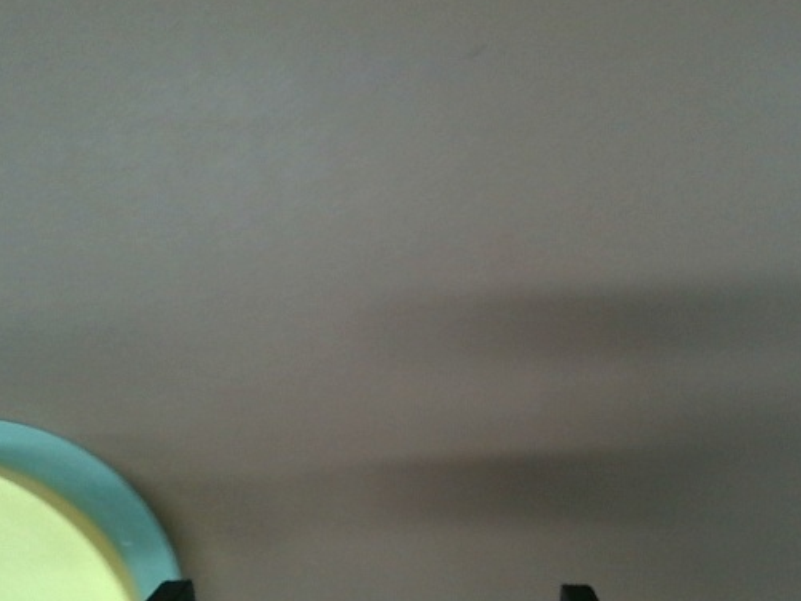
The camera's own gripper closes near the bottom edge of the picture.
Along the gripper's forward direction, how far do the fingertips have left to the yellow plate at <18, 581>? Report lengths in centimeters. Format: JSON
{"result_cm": 13.2}

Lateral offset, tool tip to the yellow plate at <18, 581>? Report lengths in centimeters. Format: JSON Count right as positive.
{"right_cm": -18.8}

